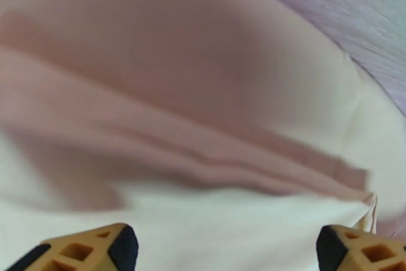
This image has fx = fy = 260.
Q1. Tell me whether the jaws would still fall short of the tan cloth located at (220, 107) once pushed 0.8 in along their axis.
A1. yes

